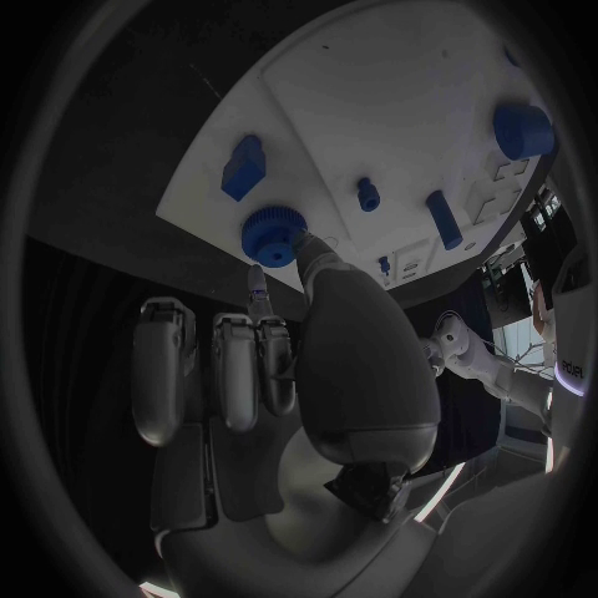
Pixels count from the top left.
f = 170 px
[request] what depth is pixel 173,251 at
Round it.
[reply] 0.15m
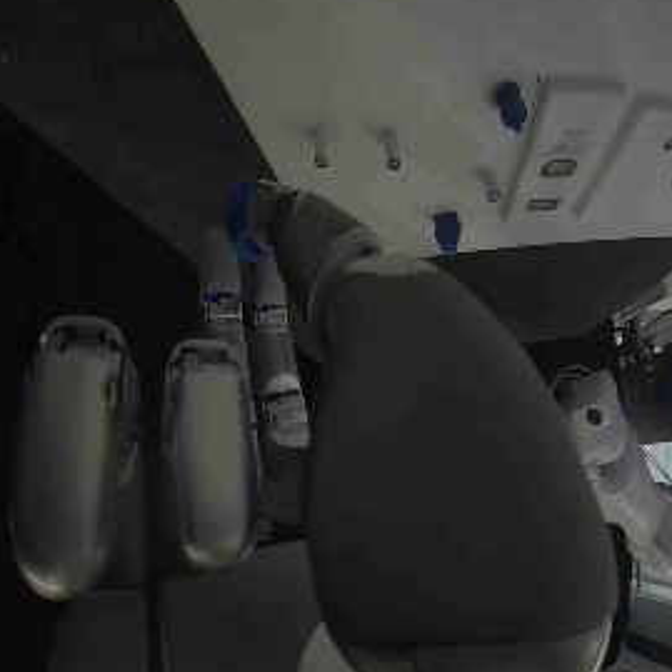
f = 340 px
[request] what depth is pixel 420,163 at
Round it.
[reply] 0.20m
